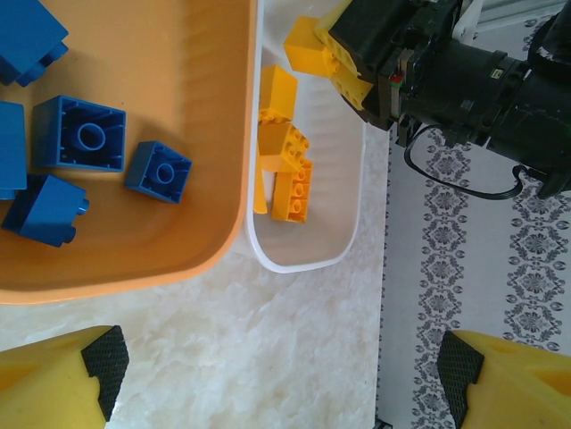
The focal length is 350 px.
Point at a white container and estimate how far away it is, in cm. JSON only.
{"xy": [284, 246], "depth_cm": 33.4}
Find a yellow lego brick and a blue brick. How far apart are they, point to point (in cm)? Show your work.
Yellow lego brick: pixel (310, 57), depth ≈ 28.8 cm
Blue brick: pixel (159, 172), depth ≈ 23.2 cm
Gap in the image plane ≈ 14.6 cm
Depth gap = 28.8 - 23.2 = 5.6 cm
Total distance = √(gap in the image plane² + depth gap²) = √(14.6² + 5.6²) = 15.6 cm
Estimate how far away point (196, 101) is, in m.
0.248
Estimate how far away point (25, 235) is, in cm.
16.1
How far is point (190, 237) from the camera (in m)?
0.227
